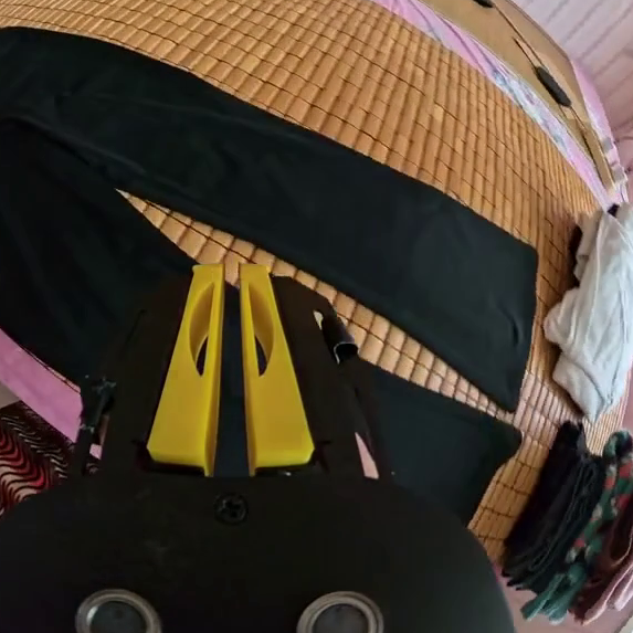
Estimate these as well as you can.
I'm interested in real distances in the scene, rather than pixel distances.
Prompt: What is the distance between pixel x=461, y=257 and pixel x=298, y=260, measured point to point? Tell me briefly.
Response: It comes to 22.1 cm.

Prompt: How distant is pixel x=377, y=227 from pixel x=288, y=190? Tell me briefly.
Response: roughly 10.9 cm

Prompt: Please report the distance between the lens and pixel x=288, y=190. Tell me briefly.
Response: It's 31.5 cm away.

Prompt: Nearer to camera: pixel x=114, y=484, or pixel x=298, y=260? Tell me briefly.
Response: Pixel x=114, y=484 is nearer.

Prompt: What distance separates pixel x=461, y=257 from the camera? Tell me briefly.
Response: Estimated at 38.7 cm.

